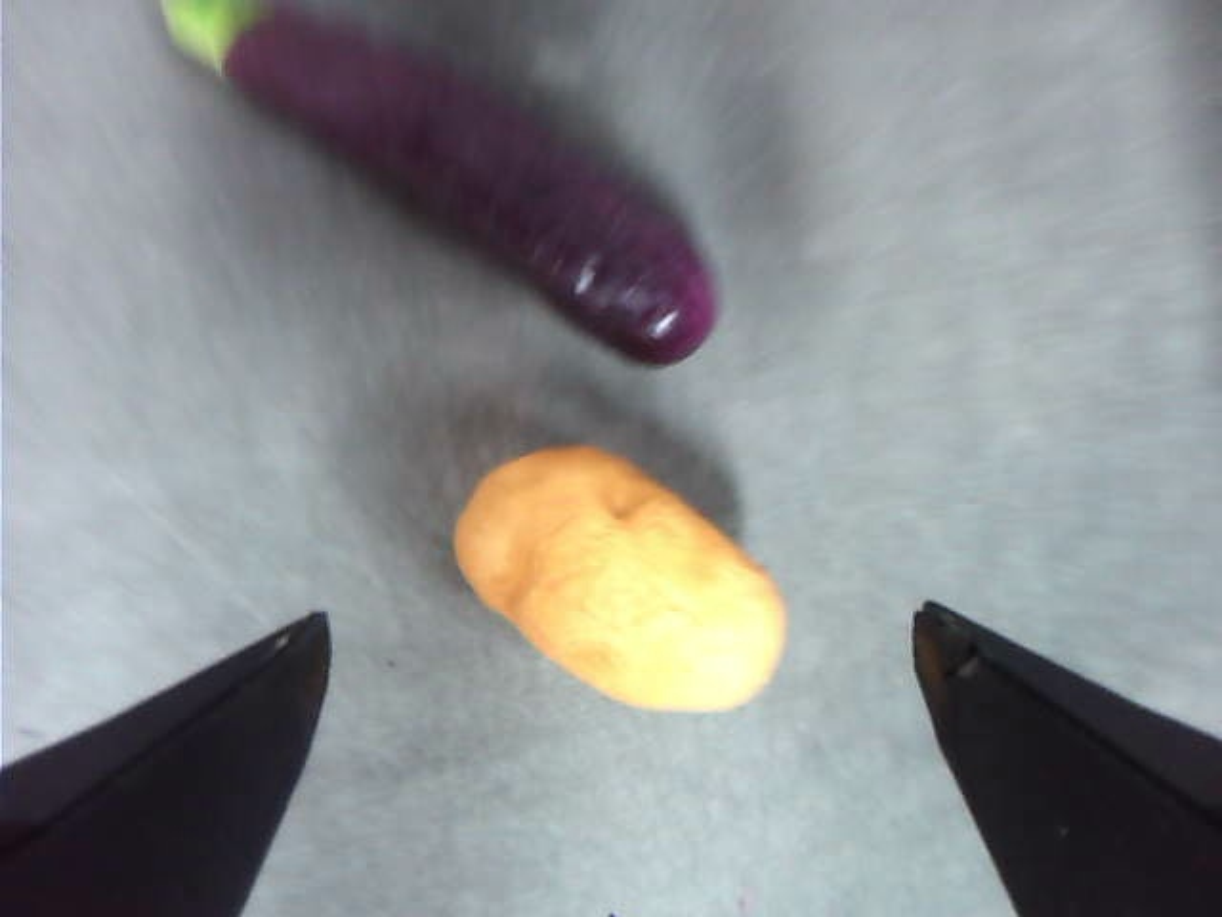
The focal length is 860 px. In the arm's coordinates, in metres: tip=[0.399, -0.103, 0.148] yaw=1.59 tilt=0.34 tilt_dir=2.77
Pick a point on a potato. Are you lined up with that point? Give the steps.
Potato: at (623, 579)
Going straight down, the gripper lands at: (582, 556)
Error right in the image ≈ 0.010 m
Error up in the image ≈ -0.006 m
Image right, in the arm's axes = (cos(yaw), sin(yaw)) = (cos(1.59), sin(1.59)) = (-0.019, 1.000)
Image up, in the arm's axes = (-sin(yaw), cos(yaw)) = (-1.000, -0.019)
Move = error right × image right + error up × image up = 0.010 × (-0.019, 1.000) + (-0.006) × (-1.000, -0.019) = (0.006, 0.010) m
Goal = tip + move = (0.399, -0.103) + (0.006, 0.010) = (0.405, -0.093) m
Distance to move = √(0.006² + 0.010²) = 0.012 m
Lined up (within 0.02 m)? 0.012 < 0.02, so yes
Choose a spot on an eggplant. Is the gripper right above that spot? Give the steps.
Eggplant: at (480, 170)
Going straight down, the gripper lands at: (582, 556)
Error right in the image ≈ -0.023 m
Error up in the image ≈ 0.098 m
Image right, in the arm's axes = (cos(yaw), sin(yaw)) = (cos(1.59), sin(1.59)) = (-0.019, 1.000)
Image up, in the arm's axes = (-sin(yaw), cos(yaw)) = (-1.000, -0.019)
Move = error right × image right + error up × image up = -0.023 × (-0.019, 1.000) + 0.098 × (-1.000, -0.019) = (-0.098, -0.025) m
Goal = tip + move = (0.399, -0.103) + (-0.098, -0.025) = (0.301, -0.128) m
Distance to move = √((-0.098)² + (-0.025)²) = 0.101 m
Lined up (within 0.02 m)? 0.101 ≥ 0.02, so no
